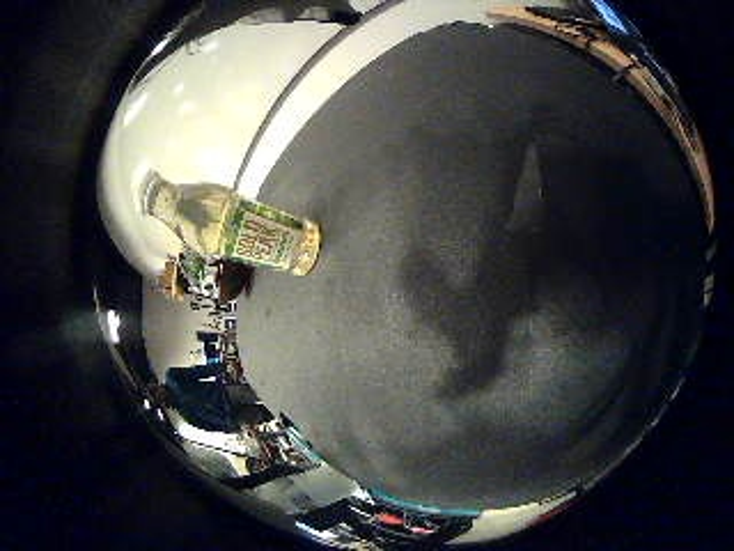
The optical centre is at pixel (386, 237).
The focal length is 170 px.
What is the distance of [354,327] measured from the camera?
0.14 m

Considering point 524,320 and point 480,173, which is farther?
point 480,173

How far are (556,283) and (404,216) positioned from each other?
0.381 feet

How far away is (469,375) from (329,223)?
0.21m

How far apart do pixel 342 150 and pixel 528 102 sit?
0.26 metres

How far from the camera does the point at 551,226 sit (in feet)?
0.27

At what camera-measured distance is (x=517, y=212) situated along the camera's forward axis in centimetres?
9.7

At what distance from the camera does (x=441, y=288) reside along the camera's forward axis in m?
0.11

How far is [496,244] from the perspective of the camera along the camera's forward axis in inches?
3.89

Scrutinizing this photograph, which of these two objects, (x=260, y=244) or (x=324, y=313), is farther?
(x=324, y=313)

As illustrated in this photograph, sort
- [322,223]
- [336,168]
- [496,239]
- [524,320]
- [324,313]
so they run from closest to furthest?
[524,320] < [496,239] < [324,313] < [322,223] < [336,168]

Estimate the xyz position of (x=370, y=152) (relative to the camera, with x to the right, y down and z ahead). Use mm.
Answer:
(-41, -101, 208)

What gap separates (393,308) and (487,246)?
0.08 metres

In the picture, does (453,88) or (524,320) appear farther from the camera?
(453,88)

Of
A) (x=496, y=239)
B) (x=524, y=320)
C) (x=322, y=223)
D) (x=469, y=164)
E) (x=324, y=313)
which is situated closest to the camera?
(x=524, y=320)

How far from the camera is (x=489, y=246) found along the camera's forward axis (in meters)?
0.10

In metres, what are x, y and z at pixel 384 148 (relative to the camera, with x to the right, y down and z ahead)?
(-0.022, -0.100, 0.194)

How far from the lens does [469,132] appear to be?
13.5cm

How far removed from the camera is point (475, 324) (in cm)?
9.0

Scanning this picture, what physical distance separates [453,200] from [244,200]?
192 mm

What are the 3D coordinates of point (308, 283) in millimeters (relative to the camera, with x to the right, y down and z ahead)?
(-118, 64, 197)

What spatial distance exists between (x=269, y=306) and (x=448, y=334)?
1.086 ft

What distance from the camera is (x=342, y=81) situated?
0.46 meters
